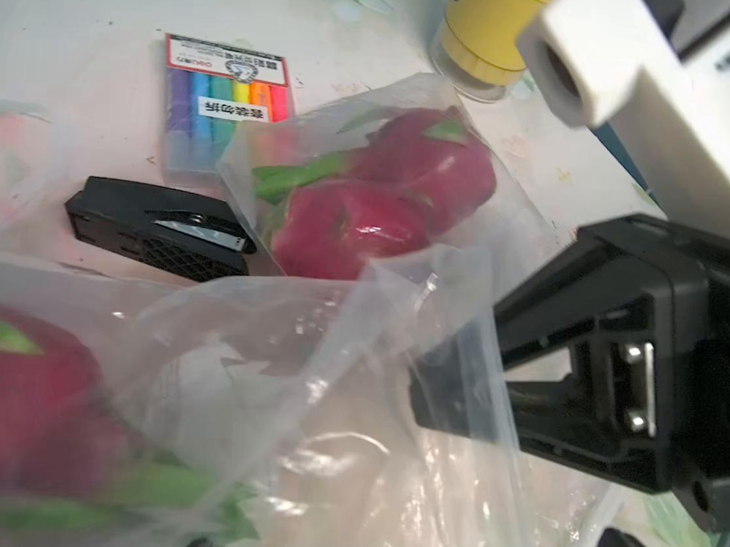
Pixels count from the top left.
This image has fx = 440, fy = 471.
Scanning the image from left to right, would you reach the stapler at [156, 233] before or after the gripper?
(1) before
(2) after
1
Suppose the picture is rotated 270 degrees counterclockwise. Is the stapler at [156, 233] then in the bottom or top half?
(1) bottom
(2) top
2
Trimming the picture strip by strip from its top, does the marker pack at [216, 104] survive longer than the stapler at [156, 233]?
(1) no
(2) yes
1
